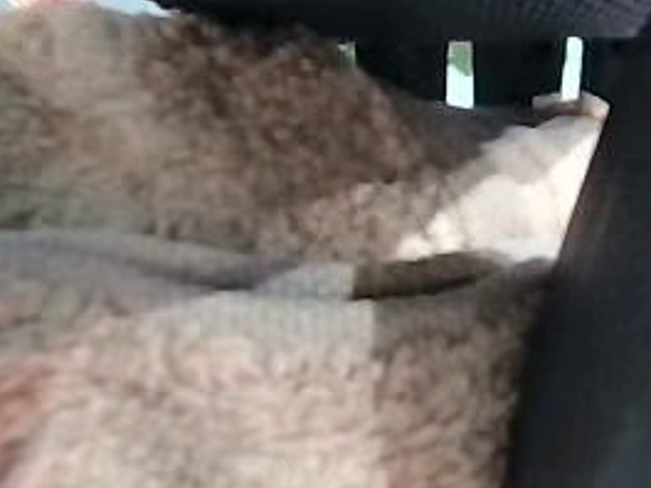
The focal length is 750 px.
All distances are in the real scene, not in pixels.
> What is the direct line distance between the spot at pixel 334,225 and the spot at pixel 477,464?
3.1 centimeters
> How far are the spot at pixel 92,474 and the spot at pixel 437,203 from each other?
4.3 centimeters
> What's the distance to the spot at pixel 477,464 from the camera position?
8.1 centimeters
> What's the camera's distance to the spot at pixel 270,72?
7.9 centimeters
